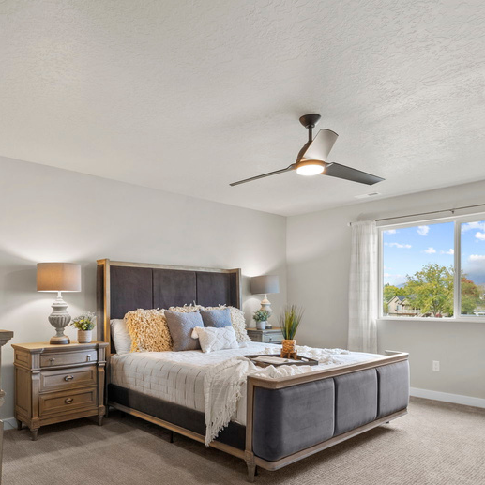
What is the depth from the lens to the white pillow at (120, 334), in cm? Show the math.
Edge pixels: (116, 318), (124, 353)
True size parallel to the image plane ≈ 37.0 cm
Apparent size = √((124 - 116)² + (353 - 318)²) = 36 px
Focal length ≈ 420 px
Depth = focal length × true size / apparent size = 420 × 37.0 / 36 = 431.7 cm
